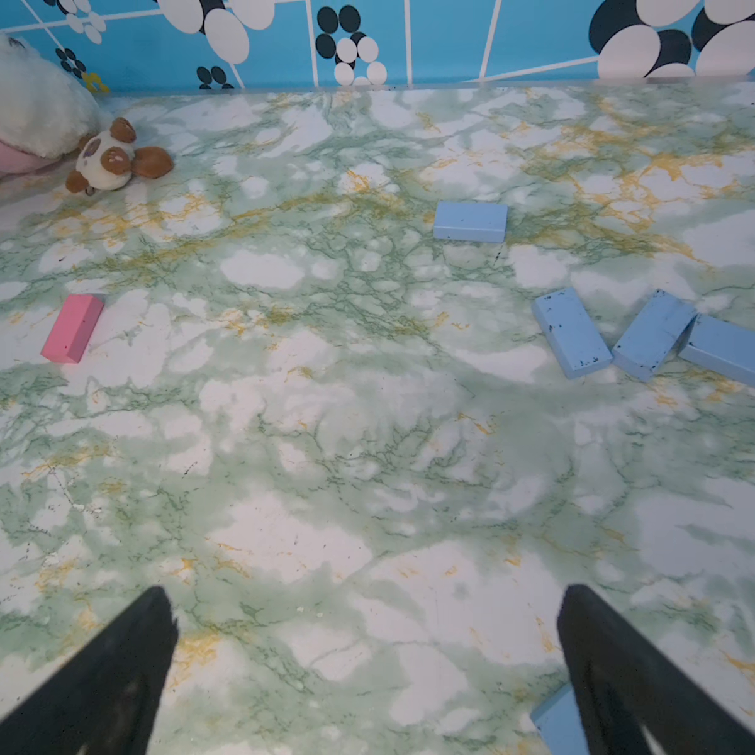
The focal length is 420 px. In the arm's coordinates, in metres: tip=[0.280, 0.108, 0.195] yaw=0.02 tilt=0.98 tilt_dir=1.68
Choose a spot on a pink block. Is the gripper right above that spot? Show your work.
Pink block: pixel (82, 307)
Going straight down, the gripper lands at: (397, 617)
Offset right in the picture ≈ -0.277 m
Offset up in the picture ≈ 0.229 m
Picture right, in the arm's axes = (cos(yaw), sin(yaw)) = (cos(0.02), sin(0.02)) = (1.000, 0.020)
Picture up, in the arm's axes = (-sin(yaw), cos(yaw)) = (-0.020, 1.000)
Move = offset right × picture right + offset up × picture up = -0.277 × (1.000, 0.020) + 0.229 × (-0.020, 1.000) = (-0.282, 0.223) m
Target = tip + move = (0.280, 0.108) + (-0.282, 0.223) = (-0.002, 0.331) m
Distance to move = √((-0.282)² + 0.223²) = 0.360 m
Lined up (within 0.02 m)? 0.360 ≥ 0.02, so no
